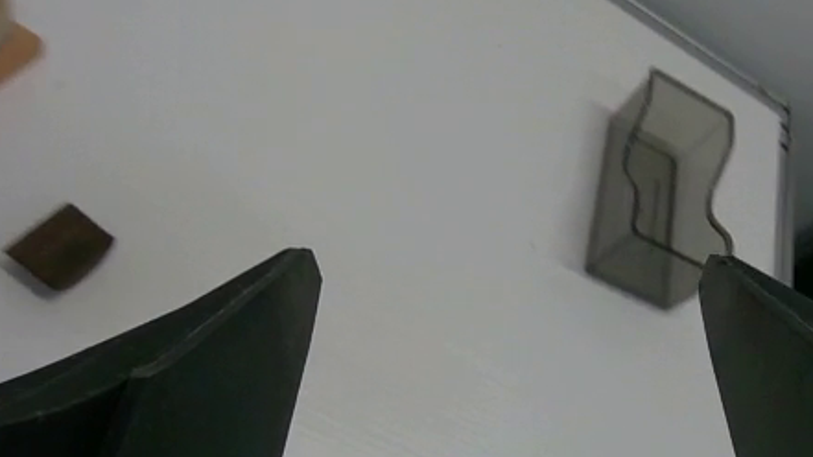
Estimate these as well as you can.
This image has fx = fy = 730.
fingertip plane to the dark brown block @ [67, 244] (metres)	0.114
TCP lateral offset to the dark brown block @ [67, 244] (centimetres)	left: 20.5
